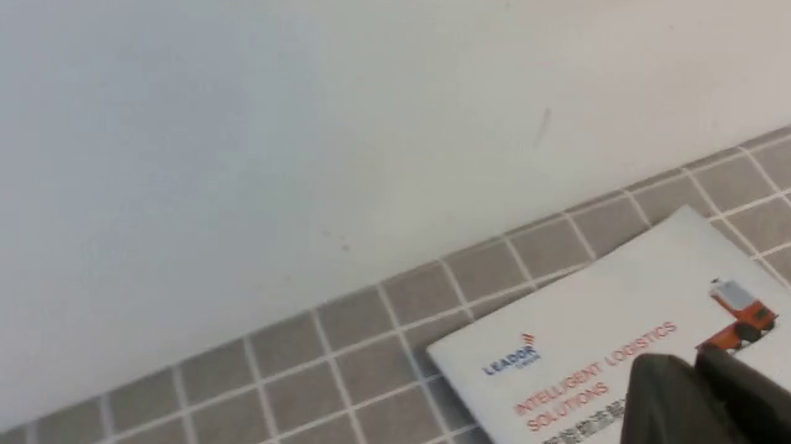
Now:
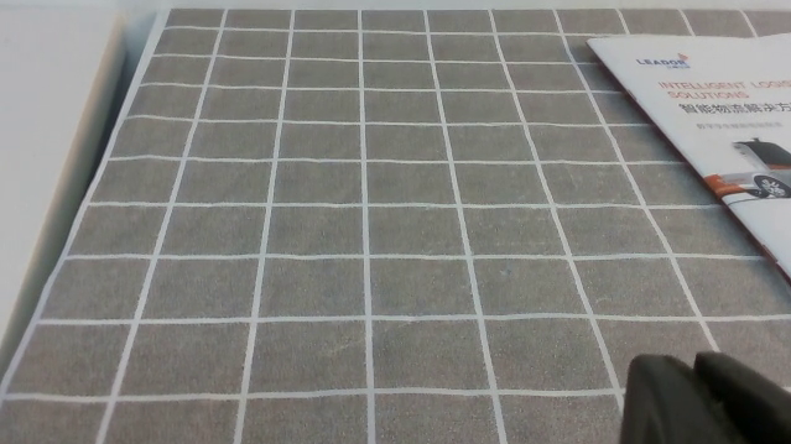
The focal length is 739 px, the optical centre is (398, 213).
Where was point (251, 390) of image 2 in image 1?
out of view
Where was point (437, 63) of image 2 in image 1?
[282, 440]
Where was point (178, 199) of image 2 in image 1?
out of view
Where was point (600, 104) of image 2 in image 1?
out of view
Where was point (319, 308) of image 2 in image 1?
out of view
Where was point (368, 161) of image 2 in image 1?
out of view
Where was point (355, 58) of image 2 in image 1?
out of view
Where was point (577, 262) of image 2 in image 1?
out of view
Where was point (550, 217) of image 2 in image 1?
out of view
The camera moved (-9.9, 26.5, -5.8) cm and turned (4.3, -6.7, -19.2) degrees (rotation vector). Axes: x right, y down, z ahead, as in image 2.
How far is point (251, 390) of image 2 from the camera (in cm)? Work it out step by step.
Match in image 1: out of view, so can't triangulate
Depth: about 30.1 cm
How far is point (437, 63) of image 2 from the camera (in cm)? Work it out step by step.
Match in image 1: (282, 440)
Lens distortion: small
Corrected for the turn = (282, 440) rotated by (-4.3, 6.7, 19.2) degrees = (288, 459)
Shift in y = 459 - 63 = 396 px
Pixels from centre = 459 - 213 = 246 px
Depth = (focal length * move down - pixels from centre * move ahead) / shift = (739 * 26.5 - 246 * (-5.8)) / 396 = (19583.5 - (-1426.8)) / 396 = 21010.3 / 396 = 53.1 cm
